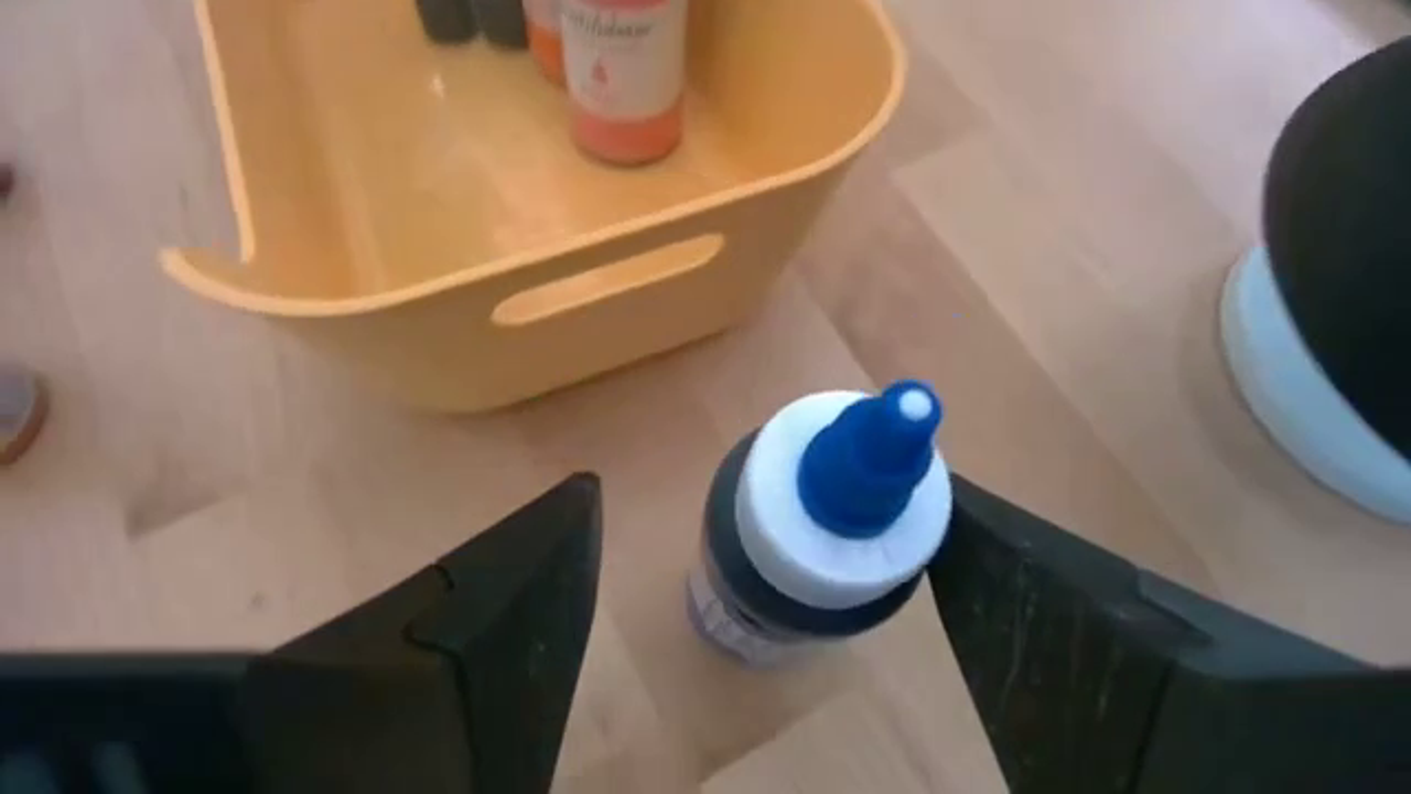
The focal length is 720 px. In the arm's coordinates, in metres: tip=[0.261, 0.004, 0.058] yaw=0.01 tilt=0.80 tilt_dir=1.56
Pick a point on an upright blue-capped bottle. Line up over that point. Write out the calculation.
Upright blue-capped bottle: pixel (827, 532)
Spot straight below the gripper: (776, 521)
Gap right in the image: about 0.004 m
Gap up in the image: about -0.007 m
Image right, in the arm's axes = (cos(yaw), sin(yaw)) = (cos(0.01), sin(0.01)) = (1.000, 0.010)
Image up, in the arm's axes = (-sin(yaw), cos(yaw)) = (-0.010, 1.000)
Move = gap right * image right + gap up * image up = 0.004 * (1.000, 0.010) + (-0.007) * (-0.010, 1.000) = (0.004, -0.007) m
New position = tip + move = (0.261, 0.004) + (0.004, -0.007) = (0.265, -0.003) m
Distance to move = sqrt(0.004^2 + (-0.007)^2) = 0.008 m
Lined up already (within 0.02 m)? 0.008 < 0.02, so yes
